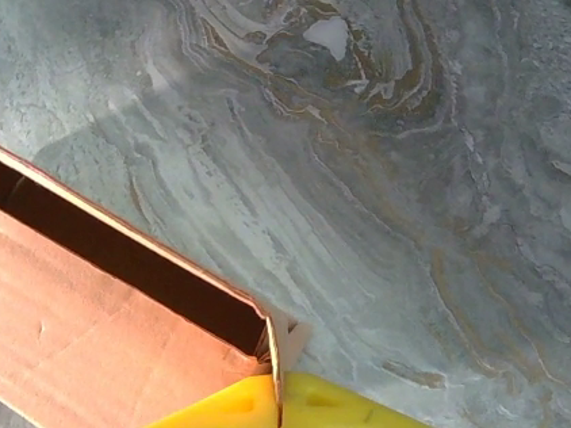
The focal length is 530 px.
In the depth comparison of the surface at column 240, row 130 and the surface at column 20, row 362, the closer one is the surface at column 20, row 362.
Judging by eye, the surface at column 364, row 199 is 0.222 m from the camera.
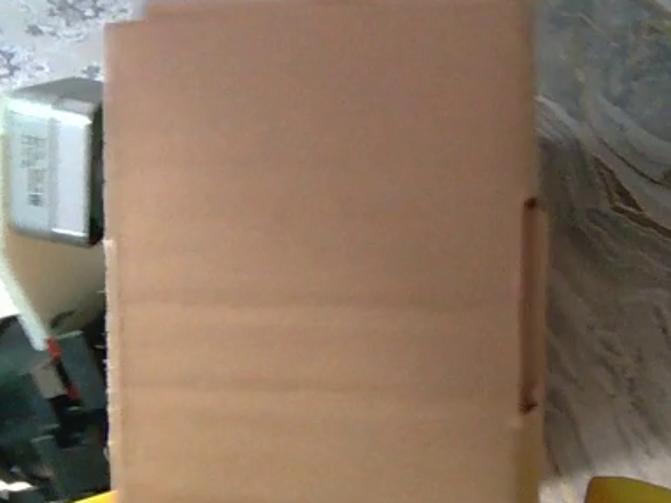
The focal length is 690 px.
In the depth comparison of the surface at column 310, row 193 and the surface at column 582, row 351, the closer one is the surface at column 310, row 193.
Judging by eye, the surface at column 331, row 160 is 0.064 m from the camera.
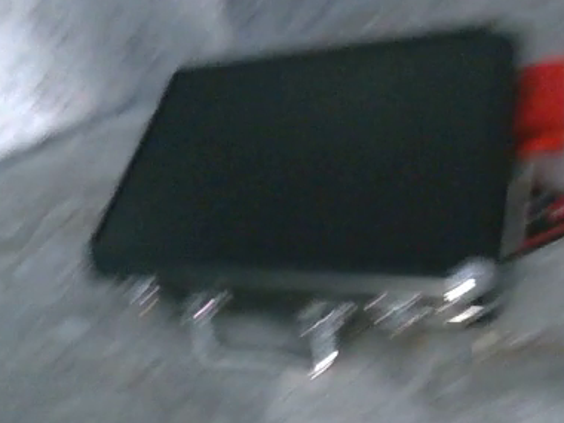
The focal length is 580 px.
In the depth comparison of the surface at column 131, row 146 and the surface at column 293, row 377, the closer one is the surface at column 293, row 377.
Judging by eye, the surface at column 345, row 405 is 0.345 m from the camera.
